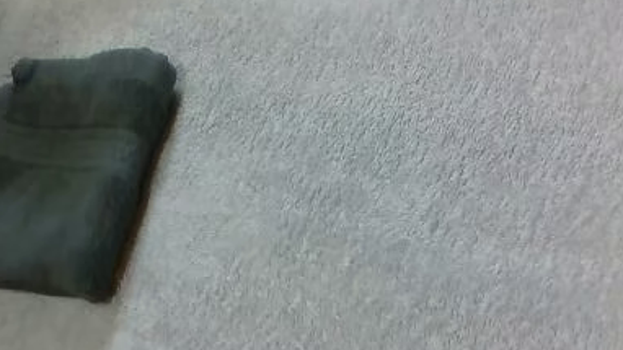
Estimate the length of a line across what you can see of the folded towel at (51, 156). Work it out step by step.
Actual span ≈ 14.8 cm
Opposite edges: (7, 289), (85, 57)
Span in pixels = √((85 - 7)² + (289 - 57)²) = 245 px
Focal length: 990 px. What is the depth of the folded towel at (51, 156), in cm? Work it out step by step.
Distance = focal length · actual span / span in pixels = 990 · 14.8 / 245 = 59.8 cm
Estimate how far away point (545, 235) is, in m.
0.419
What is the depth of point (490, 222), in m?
0.436
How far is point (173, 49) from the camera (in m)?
0.597
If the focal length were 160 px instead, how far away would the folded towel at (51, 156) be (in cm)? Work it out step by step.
Distance = focal length · actual span / span in pixels = 160 · 14.8 / 245 = 9.7 cm
